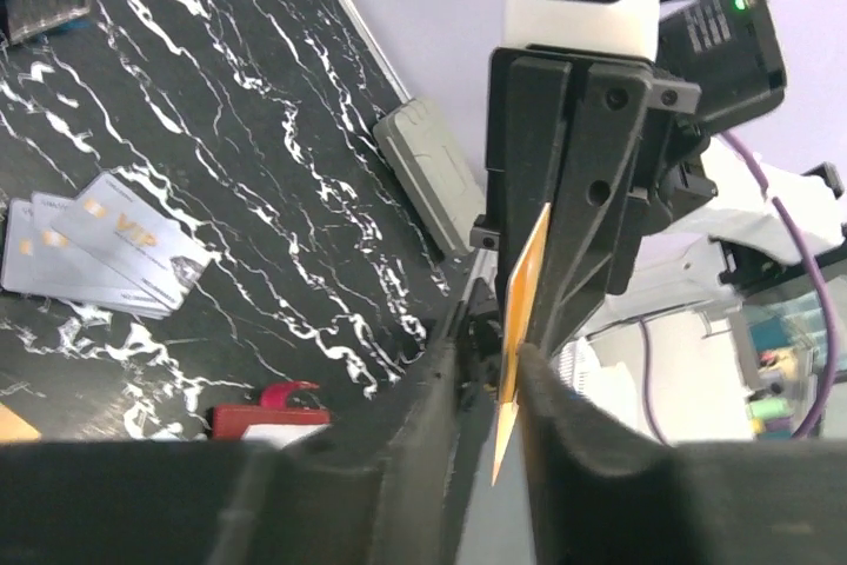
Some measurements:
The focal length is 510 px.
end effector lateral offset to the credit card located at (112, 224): left 242 mm
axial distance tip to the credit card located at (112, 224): 158 mm
